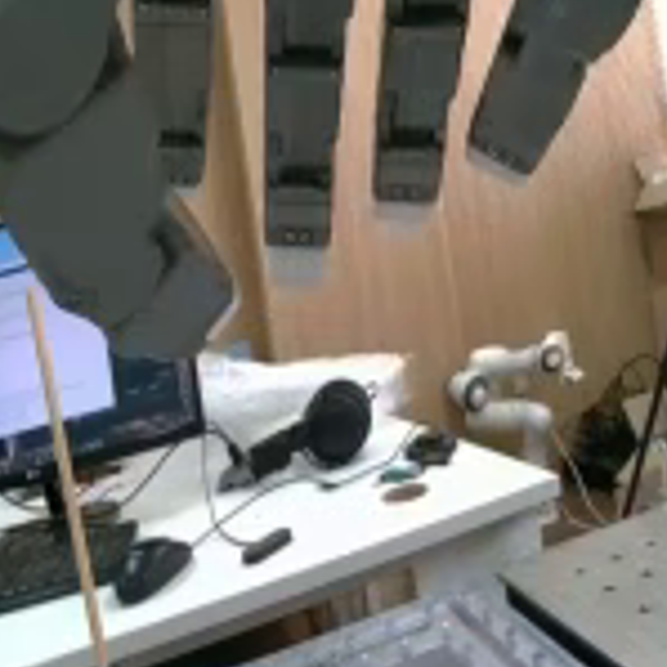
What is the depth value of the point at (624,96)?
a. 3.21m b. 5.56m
a. 3.21m
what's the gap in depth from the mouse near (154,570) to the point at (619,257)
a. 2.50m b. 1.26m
a. 2.50m
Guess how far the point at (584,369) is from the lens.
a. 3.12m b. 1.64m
a. 3.12m
